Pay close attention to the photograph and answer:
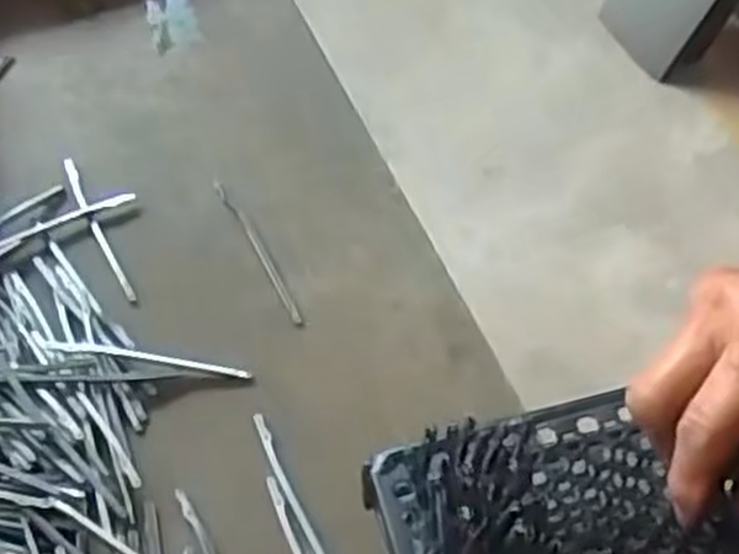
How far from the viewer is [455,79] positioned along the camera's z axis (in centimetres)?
127.5

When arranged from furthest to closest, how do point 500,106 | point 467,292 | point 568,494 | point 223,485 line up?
point 500,106 → point 467,292 → point 223,485 → point 568,494

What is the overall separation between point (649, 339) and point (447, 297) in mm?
646

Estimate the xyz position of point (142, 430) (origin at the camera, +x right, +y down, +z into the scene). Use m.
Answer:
(-0.115, 0.077, 0.486)

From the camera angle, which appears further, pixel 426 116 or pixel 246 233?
pixel 426 116

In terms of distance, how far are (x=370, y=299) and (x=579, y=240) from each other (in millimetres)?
691

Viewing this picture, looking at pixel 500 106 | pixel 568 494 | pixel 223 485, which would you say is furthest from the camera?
pixel 500 106

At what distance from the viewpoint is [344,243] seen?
0.53 metres

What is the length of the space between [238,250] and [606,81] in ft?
2.91

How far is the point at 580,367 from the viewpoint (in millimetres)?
1103

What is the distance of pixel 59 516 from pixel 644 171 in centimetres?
93.4

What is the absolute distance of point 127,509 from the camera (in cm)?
45.9

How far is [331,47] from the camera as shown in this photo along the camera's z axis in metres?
1.29

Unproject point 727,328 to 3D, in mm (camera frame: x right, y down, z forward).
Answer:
(127, 18, 353)

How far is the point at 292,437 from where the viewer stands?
482 mm

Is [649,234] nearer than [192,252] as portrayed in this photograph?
No

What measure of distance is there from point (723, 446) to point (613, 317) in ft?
2.56

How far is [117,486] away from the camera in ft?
1.52

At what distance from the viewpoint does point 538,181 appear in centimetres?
120.4

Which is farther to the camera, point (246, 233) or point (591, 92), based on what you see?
point (591, 92)

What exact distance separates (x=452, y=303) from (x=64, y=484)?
21.6 cm

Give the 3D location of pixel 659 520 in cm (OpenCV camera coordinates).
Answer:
(11.2, 9.4, 37.9)

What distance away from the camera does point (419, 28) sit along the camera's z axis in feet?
4.39
